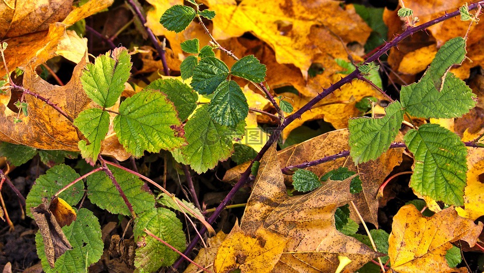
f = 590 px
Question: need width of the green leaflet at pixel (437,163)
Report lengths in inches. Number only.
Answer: 1.5

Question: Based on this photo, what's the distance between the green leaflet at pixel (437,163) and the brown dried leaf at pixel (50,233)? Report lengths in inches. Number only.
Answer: 10.6

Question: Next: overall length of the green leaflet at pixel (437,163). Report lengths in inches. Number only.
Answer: 2.2

